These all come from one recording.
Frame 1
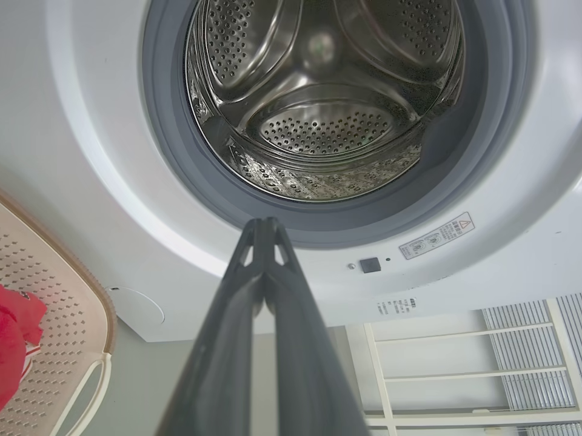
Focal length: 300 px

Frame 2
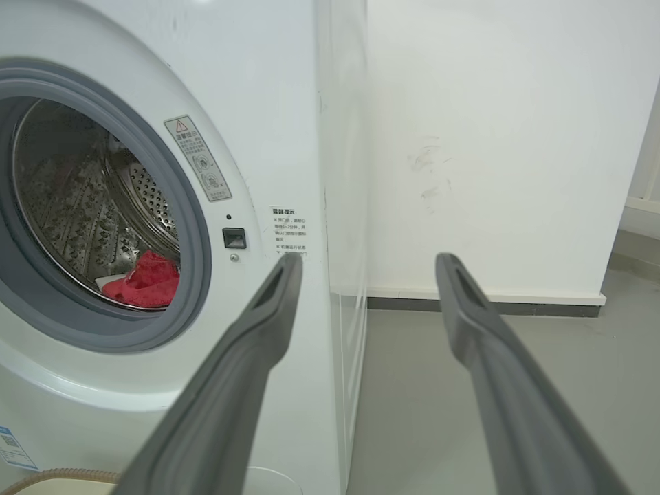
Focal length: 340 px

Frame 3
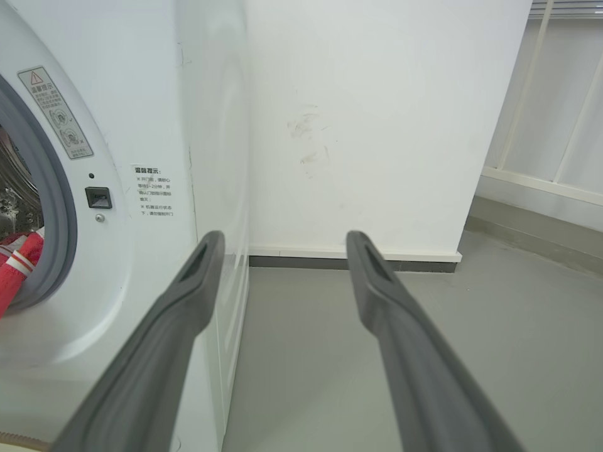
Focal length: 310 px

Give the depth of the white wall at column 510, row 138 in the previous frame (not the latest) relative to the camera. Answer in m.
0.804 m
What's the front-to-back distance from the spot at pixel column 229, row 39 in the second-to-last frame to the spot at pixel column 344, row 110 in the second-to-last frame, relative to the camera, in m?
0.126 m
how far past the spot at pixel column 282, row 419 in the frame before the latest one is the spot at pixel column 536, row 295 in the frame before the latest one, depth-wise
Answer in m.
0.500 m
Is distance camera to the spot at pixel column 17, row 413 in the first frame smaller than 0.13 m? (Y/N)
N
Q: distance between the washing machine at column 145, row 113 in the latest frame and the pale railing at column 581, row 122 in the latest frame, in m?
1.546 m
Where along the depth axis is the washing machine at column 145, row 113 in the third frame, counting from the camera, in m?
0.243 m
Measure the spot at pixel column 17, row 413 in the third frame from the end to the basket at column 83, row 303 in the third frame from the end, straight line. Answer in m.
0.144 m
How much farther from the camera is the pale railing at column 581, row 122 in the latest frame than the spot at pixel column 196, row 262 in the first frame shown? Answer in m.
0.791 m
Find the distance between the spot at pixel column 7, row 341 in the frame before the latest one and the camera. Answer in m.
0.492 m
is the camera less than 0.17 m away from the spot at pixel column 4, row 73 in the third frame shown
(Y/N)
N
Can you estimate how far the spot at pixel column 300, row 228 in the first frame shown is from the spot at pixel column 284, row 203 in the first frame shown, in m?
0.057 m
